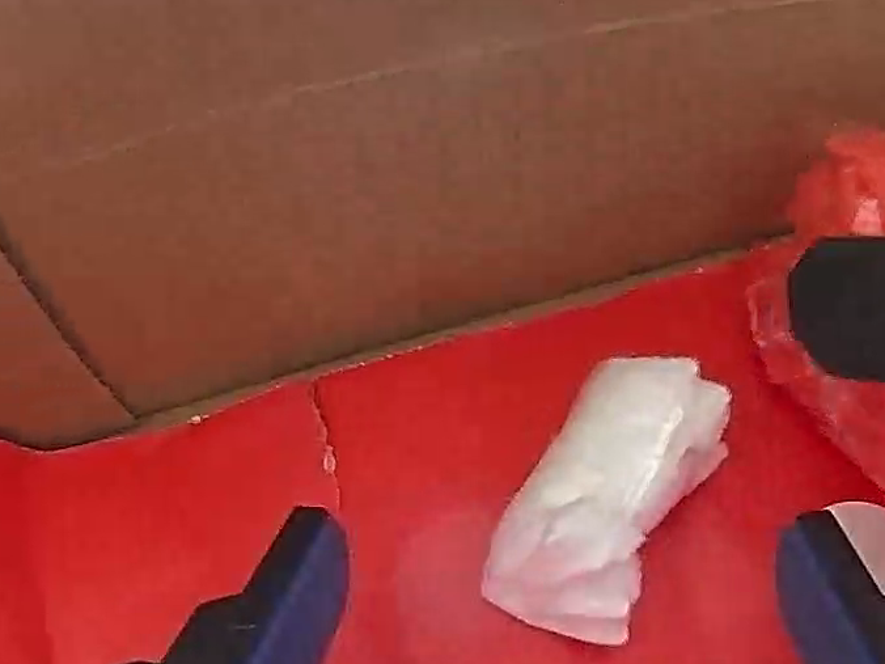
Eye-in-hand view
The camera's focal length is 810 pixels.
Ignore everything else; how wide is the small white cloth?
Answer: Roughly 2.5 centimeters.
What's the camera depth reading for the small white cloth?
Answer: Roughly 14.6 centimeters.
